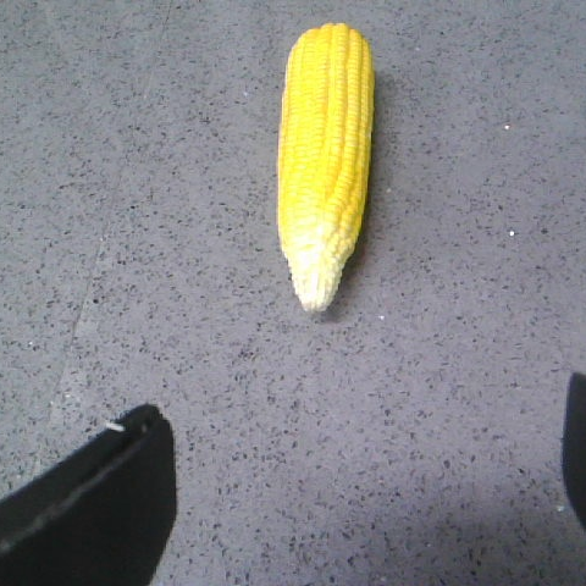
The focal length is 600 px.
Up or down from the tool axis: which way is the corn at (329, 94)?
up

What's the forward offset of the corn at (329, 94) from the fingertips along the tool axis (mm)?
235

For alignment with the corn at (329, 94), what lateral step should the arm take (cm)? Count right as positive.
-2.2

